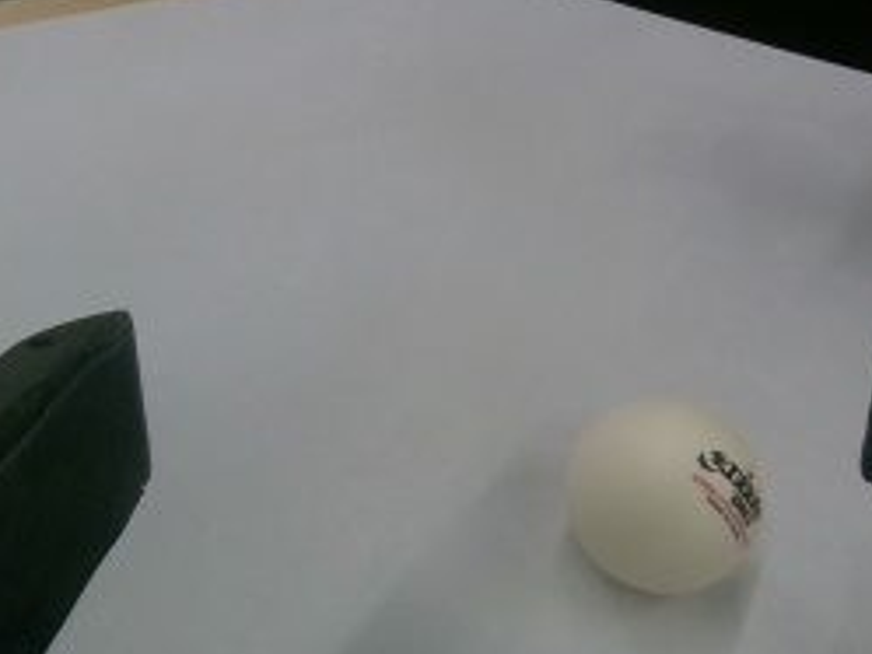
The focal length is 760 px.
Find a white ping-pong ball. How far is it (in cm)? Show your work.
Location: (660, 473)
Edges: (569, 498), (758, 498)
Span in the image = 758 − 569 = 189 px
True span ≈ 3.6 cm
Distance from the camera = focal length × true span / span in the image = 760 × 3.6 / 189 = 14.5 cm
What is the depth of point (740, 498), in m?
0.14
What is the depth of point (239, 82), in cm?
35.4
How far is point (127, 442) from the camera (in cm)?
8.2
